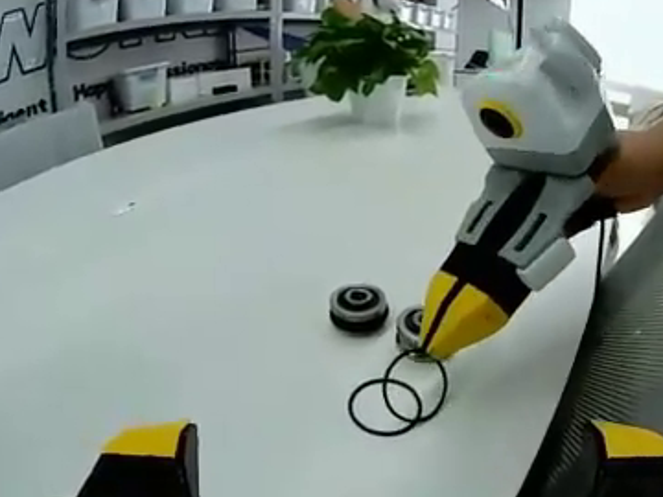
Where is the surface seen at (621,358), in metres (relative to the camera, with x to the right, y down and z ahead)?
(0.193, 0.076, 0.203)

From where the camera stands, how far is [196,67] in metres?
2.65

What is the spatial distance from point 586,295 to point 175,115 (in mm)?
2832

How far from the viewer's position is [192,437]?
4.20 inches

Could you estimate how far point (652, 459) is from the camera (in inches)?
2.35

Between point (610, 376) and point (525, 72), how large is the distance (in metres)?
0.20

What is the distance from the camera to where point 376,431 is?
20.3 centimetres

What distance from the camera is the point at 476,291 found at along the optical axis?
199 mm

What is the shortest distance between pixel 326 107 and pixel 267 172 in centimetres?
69.9

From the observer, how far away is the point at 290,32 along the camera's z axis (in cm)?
299.6

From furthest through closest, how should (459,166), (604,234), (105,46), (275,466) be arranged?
1. (105,46)
2. (459,166)
3. (604,234)
4. (275,466)

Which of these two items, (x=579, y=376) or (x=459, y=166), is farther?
(x=459, y=166)

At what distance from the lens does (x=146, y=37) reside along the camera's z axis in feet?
7.39

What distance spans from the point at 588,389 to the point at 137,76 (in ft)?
8.27

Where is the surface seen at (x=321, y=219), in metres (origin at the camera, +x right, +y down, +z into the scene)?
(-0.012, -0.033, 0.457)

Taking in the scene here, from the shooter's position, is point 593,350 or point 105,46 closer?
point 593,350

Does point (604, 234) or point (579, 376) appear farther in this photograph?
point (604, 234)

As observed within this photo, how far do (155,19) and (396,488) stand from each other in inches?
93.46

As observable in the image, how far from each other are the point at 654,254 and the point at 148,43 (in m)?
2.99

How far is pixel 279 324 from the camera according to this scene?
0.29m

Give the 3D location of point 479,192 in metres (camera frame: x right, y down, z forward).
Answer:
(0.207, -0.080, 0.516)

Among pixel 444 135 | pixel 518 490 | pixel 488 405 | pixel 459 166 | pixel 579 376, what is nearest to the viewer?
pixel 518 490

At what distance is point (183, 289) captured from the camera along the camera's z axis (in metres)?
0.34
